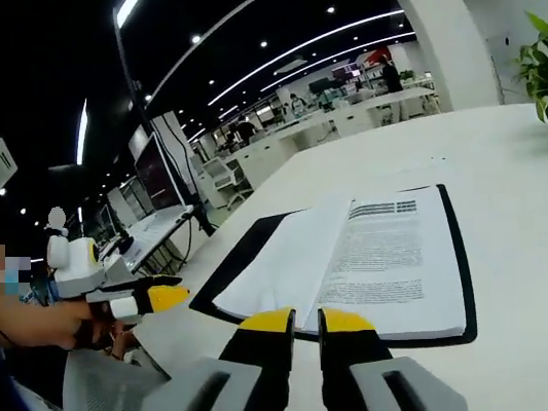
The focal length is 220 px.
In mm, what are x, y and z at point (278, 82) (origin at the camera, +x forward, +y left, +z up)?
(5716, -21, 3641)

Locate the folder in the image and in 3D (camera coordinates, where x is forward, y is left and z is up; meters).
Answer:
[243, 258], at (0.472, 0.070, -0.117)

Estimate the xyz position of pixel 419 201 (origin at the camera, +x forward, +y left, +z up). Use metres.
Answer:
(0.315, -0.251, 0.009)

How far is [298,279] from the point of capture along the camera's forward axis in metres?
0.314

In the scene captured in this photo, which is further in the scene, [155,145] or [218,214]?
[218,214]

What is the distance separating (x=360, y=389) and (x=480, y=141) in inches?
26.75

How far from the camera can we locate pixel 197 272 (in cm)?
52.7

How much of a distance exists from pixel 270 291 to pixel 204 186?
3679 millimetres

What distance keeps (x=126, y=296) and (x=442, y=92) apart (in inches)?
124.81

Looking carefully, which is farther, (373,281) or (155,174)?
(155,174)

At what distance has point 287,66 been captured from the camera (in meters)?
5.436

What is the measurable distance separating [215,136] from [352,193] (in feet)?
19.158

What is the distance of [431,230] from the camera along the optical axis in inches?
9.73

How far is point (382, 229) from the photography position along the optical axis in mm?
308

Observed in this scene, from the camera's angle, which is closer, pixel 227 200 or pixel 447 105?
pixel 447 105

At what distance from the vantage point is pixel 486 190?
243 millimetres

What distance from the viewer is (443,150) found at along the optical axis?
1.452ft

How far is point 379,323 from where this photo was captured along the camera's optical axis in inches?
7.08
